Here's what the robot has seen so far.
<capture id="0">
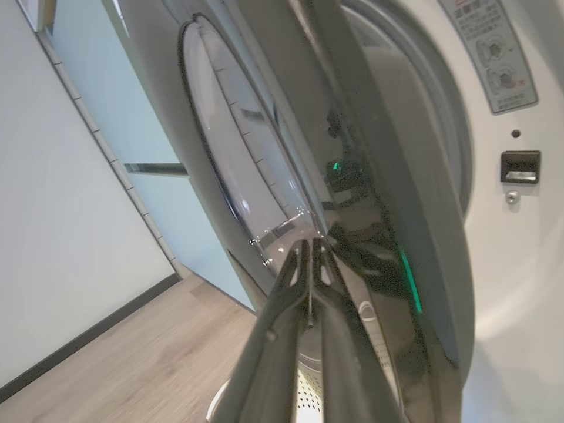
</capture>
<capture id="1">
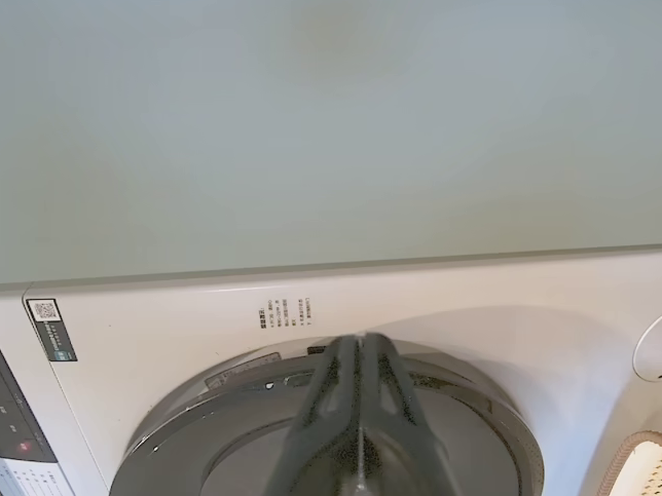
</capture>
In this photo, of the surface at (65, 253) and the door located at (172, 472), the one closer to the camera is the surface at (65, 253).
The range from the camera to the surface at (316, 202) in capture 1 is 15 in.
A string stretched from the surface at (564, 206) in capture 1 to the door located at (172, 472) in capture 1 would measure 17 in.
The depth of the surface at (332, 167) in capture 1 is 15 in.
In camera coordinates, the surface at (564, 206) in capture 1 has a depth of 16 in.
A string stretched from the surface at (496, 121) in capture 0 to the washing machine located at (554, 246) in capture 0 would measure 3 in.
